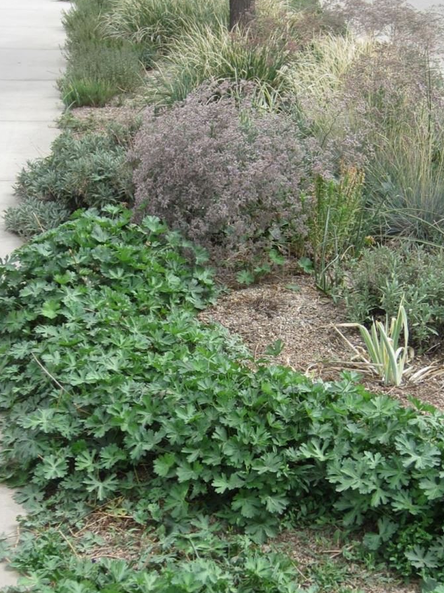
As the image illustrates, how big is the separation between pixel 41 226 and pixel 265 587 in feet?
11.9

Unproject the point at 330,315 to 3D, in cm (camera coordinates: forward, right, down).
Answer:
(522, 52, 9)

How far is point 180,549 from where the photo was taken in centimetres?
343

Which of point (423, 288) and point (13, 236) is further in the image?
point (13, 236)

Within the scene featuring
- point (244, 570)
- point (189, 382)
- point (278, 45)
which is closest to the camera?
point (244, 570)

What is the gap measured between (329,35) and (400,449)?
6836mm

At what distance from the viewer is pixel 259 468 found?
356 centimetres

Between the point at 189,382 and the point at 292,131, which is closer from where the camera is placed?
the point at 189,382

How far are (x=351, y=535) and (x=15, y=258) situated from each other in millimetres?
2515

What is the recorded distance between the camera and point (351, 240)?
579cm

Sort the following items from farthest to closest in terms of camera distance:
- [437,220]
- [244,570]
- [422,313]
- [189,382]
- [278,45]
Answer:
[278,45]
[437,220]
[422,313]
[189,382]
[244,570]

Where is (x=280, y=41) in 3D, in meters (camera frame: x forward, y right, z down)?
(9.52, 0.51, -2.20)

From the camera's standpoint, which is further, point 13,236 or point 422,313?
point 13,236

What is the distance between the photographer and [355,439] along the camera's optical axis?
3625 mm

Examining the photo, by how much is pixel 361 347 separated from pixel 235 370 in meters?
1.04

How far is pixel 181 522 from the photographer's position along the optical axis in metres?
3.56

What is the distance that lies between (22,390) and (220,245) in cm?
183

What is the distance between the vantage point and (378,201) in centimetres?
608

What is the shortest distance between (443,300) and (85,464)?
2021mm

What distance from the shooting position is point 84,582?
120 inches

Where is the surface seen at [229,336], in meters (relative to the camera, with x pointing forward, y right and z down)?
(4.86, 0.03, 0.18)

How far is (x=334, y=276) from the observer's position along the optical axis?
219 inches

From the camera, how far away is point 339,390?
154 inches
